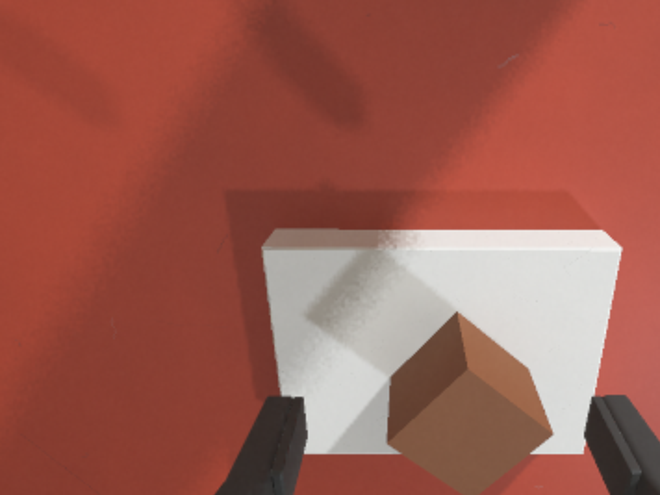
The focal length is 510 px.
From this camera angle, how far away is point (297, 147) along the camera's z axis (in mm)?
186

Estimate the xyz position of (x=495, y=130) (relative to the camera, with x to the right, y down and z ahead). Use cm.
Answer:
(5.8, -4.0, 17.3)

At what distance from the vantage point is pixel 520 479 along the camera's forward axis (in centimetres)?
22.2

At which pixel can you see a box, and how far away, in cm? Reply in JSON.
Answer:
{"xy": [408, 293], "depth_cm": 17.6}

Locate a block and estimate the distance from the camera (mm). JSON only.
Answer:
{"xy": [464, 408], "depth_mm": 146}

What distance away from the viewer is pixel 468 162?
17.8cm

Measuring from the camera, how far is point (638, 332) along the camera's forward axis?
189 mm

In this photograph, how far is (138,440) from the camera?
243 millimetres

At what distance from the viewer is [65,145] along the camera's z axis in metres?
0.20

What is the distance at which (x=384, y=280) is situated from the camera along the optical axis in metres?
0.17

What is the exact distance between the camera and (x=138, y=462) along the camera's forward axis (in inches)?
9.75

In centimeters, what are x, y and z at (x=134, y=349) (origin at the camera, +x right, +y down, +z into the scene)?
(-7.9, 4.4, 22.5)
